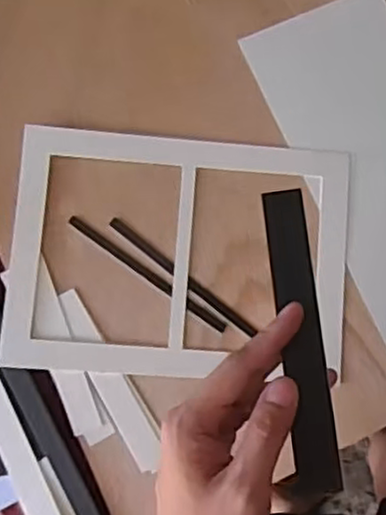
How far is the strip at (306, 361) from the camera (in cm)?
39.3
